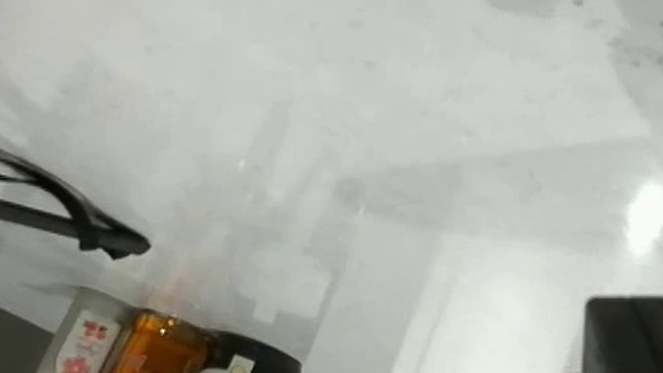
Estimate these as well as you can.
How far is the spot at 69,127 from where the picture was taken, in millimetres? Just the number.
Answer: 497
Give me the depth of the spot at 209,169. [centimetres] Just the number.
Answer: 47.8
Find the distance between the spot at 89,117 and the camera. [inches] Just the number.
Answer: 18.7
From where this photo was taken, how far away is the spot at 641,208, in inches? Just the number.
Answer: 12.7
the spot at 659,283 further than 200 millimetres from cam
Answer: yes
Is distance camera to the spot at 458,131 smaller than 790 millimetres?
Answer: yes
